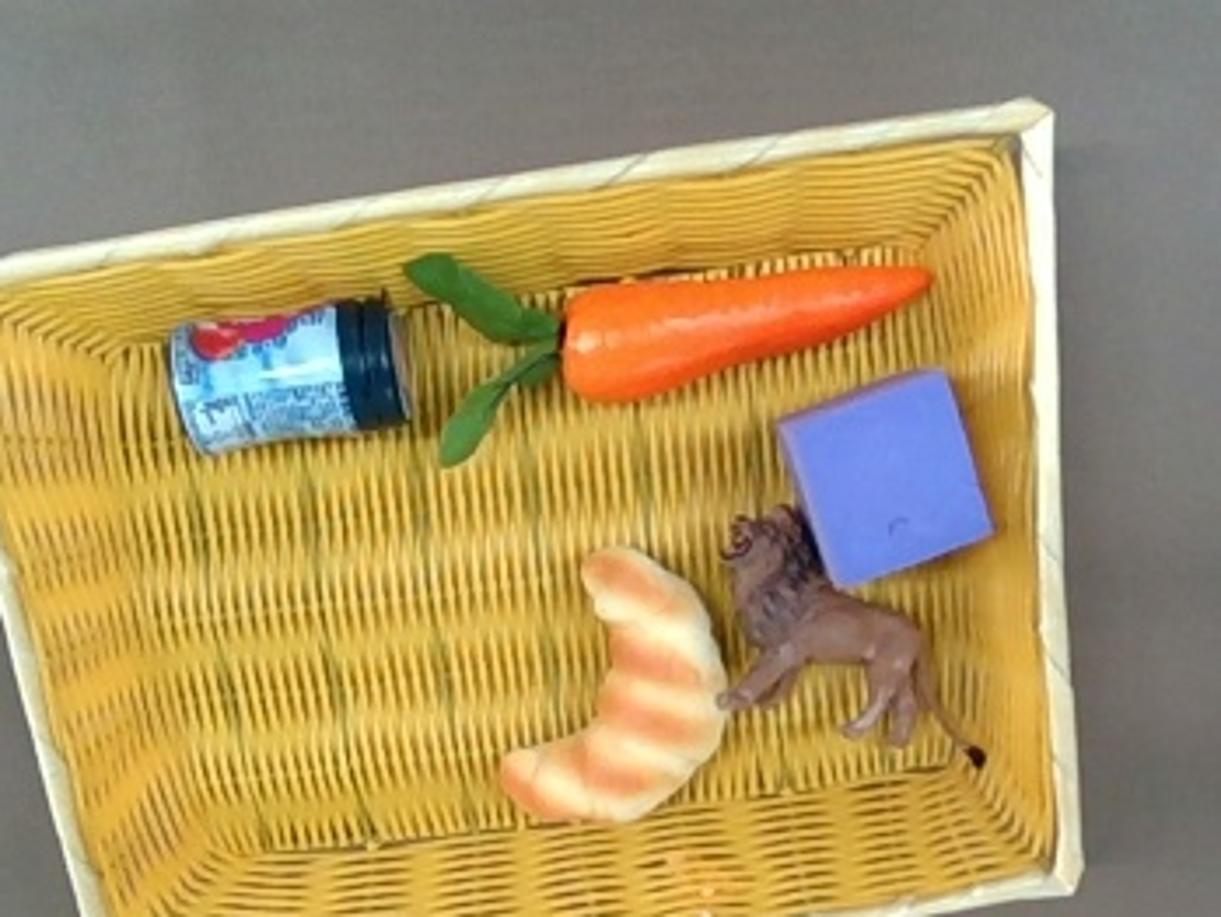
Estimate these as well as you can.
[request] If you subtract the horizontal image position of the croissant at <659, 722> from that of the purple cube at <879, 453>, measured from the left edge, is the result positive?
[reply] Yes
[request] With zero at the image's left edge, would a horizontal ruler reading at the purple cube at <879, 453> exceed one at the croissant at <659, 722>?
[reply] Yes
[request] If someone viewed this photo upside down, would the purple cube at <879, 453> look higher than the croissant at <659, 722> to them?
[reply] No
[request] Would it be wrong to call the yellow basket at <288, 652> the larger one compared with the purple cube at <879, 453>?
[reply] No
